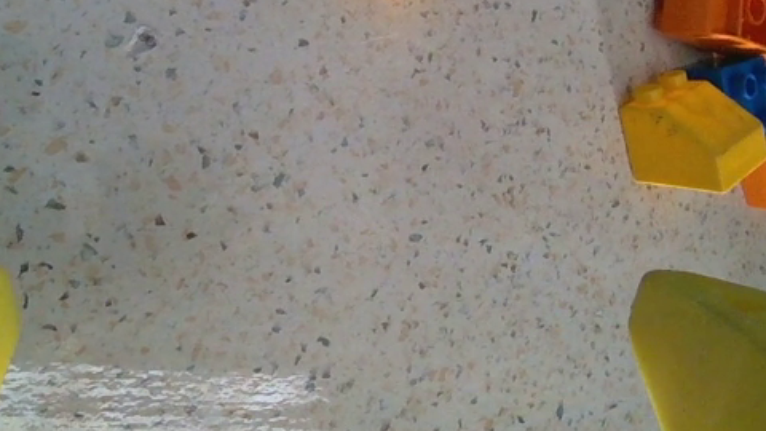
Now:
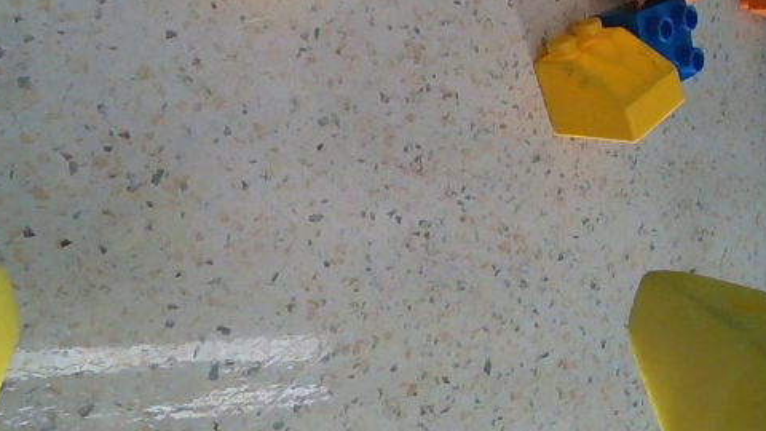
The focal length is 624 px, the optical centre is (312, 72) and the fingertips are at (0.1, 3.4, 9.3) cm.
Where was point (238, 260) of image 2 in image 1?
[343, 272]
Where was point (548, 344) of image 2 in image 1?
[616, 394]
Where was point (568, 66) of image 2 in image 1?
[657, 113]
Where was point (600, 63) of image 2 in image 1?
[689, 112]
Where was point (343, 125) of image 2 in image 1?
[447, 149]
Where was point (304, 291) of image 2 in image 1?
[399, 310]
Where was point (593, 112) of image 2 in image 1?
[679, 160]
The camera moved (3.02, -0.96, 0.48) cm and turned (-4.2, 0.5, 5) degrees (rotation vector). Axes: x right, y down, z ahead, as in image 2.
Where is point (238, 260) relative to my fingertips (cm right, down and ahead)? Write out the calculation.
In image 1: (343, 272)
Lens distortion: small
Corrected for the turn = (343, 272) rotated by (4.2, -0.5, -5) degrees = (352, 219)
Disparity in x = 352 - 238 = 114 px
Pixels from centre = 352 - 312 = 40 px
Depth = (focal length * move right - pixels from centre * move ahead) / disparity = (624 * 3.02 - 40 * 0.48) / 114 = (1884.48 - 19.2) / 114 = 1865.28 / 114 = 16.4 cm
Right of the camera = (x - centre x) * depth / focal length = (238 - 312) * 16.4 / 624 = -1.9 cm
Down from the camera = (y - centre y) * depth / focal length = (260 - 72) * 16.4 / 624 = 4.9 cm
From the fingertips = (right, down, depth) - fingertips = (-1.9, 4.9, 16.4) - (0.1, 3.4, 9.3) = (-2.0, 1.5, 7.1) cm
Would closing now pinch that exact spot? no
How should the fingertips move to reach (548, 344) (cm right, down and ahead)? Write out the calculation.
In image 1: (616, 394)
Lens distortion: small
Corrected for the turn = (616, 394) rotated by (4.2, -0.5, -5) degrees = (624, 311)
Disparity in x = 624 - 548 = 76 px
Pixels from centre = 624 - 312 = 312 px
Depth = (focal length * move right - pixels from centre * move ahead) / disparity = (624 * 3.02 - 312 * 0.48) / 76 = (1884.48 - 149.76) / 76 = 1734.72 / 76 = 22.8 cm
Right of the camera = (x - centre x) * depth / focal length = (548 - 312) * 22.8 / 624 = 8.6 cm
Down from the camera = (y - centre y) * depth / focal length = (344 - 72) * 22.8 / 624 = 9.9 cm
From the fingertips = (right, down, depth) - fingertips = (8.6, 9.9, 22.8) - (0.1, 3.4, 9.3) = (8.5, 6.5, 13.5) cm
Would closing now pinch that exact spot? no
